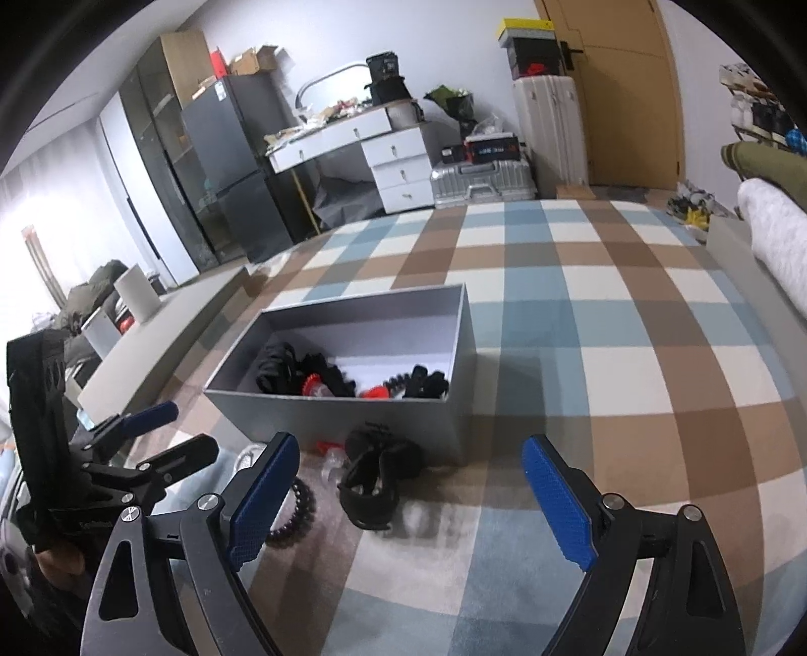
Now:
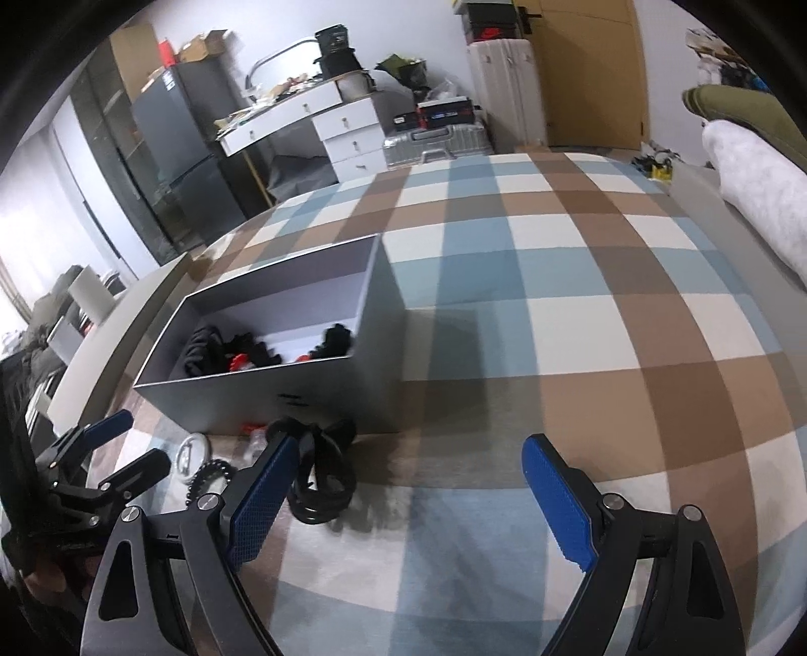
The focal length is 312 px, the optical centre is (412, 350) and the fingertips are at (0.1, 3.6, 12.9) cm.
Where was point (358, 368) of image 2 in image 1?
[448, 409]
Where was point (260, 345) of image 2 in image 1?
[334, 369]
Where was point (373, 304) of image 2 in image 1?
[461, 351]
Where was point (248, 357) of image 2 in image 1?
[321, 378]
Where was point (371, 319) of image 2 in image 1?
[461, 361]
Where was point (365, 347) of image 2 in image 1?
[454, 391]
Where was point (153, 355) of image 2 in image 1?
[224, 364]
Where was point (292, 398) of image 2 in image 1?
[379, 428]
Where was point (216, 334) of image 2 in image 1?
[290, 352]
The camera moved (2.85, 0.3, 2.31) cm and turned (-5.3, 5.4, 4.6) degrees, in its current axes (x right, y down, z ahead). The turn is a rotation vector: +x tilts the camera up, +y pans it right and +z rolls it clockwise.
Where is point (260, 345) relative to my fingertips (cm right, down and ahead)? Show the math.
Same point in image 1: (334, 369)
Lens distortion: too large to triangulate
Depth ≈ 21.4 cm
Right of the camera ≈ -11.4 cm
Down from the camera ≈ -0.4 cm
Offset = (right, down, depth) - fingertips = (-11.4, -0.4, 21.4) - (0.1, 3.6, 12.9) = (-11.5, -4.0, 8.5) cm
Between the fingers? no
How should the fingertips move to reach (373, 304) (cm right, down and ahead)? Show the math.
Same point in image 1: (461, 351)
Lens distortion: small
With the camera's turn undone = (461, 351) rotated by (5.3, -5.4, -4.6) degrees = (430, 319)
Parallax in x = 430 - 373 = 57 px
Pixels from centre = 430 - 412 = 18 px
Depth = (focal length * move right - pixels from centre * move ahead) / parallax = (312 * 2.85 - 18 * 2.31) / 57 = (889.2 - 41.58) / 57 = 847.62 / 57 = 14.9 cm
Right of the camera = (x - centre x) * depth / focal length = (373 - 412) * 14.9 / 312 = -1.9 cm
Down from the camera = (y - centre y) * depth / focal length = (304 - 350) * 14.9 / 312 = -2.2 cm
Offset = (right, down, depth) - fingertips = (-1.9, -2.2, 14.9) - (0.1, 3.6, 12.9) = (-2.0, -5.8, 2.0) cm
Between the fingers? no
